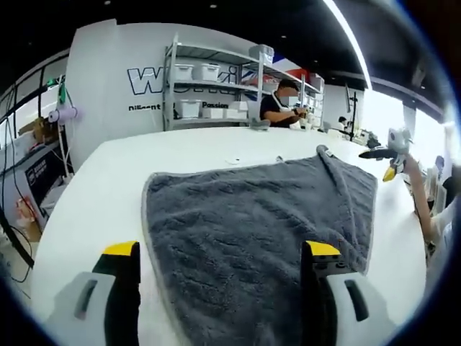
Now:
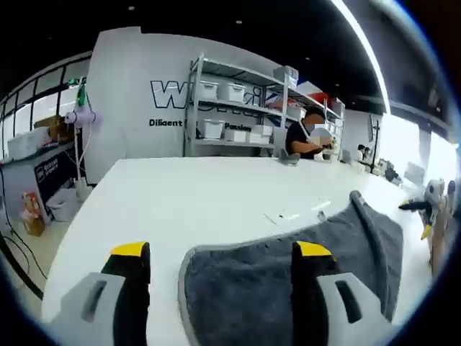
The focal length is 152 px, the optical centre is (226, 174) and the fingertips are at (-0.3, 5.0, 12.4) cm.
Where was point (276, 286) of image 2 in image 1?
[220, 197]
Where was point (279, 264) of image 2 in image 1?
[225, 183]
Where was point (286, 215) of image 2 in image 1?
[243, 159]
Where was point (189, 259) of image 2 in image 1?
[150, 179]
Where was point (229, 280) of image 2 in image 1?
[182, 193]
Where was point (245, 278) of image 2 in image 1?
[194, 190]
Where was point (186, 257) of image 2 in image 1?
[148, 179]
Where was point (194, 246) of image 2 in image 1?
[155, 172]
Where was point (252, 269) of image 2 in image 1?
[201, 185]
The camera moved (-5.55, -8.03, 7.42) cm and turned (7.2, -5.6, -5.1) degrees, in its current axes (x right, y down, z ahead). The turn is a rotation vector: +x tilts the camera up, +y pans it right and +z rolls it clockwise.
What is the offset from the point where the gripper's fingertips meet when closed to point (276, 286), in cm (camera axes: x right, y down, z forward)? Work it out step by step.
Match in image 1: (220, 197)
Lens distortion: too large to triangulate
Estimated depth ~ 14.7 cm
Right of the camera ~ 6.4 cm
Down from the camera ~ 14.3 cm
From the fingertips = (right, down, depth) - fingertips = (6.4, 14.3, 14.7) - (-0.3, 5.0, 12.4) = (6.7, 9.3, 2.3) cm
Would the fingertips close on that exact spot? no
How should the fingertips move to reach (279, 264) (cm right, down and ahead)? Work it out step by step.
Match in image 1: (225, 183)
Lens distortion: too large to triangulate
Estimated depth ~ 17.8 cm
Right of the camera ~ 7.5 cm
Down from the camera ~ 12.8 cm
From the fingertips = (right, down, depth) - fingertips = (7.5, 12.8, 17.8) - (-0.3, 5.0, 12.4) = (7.8, 7.8, 5.4) cm
Would the fingertips close on that exact spot? no
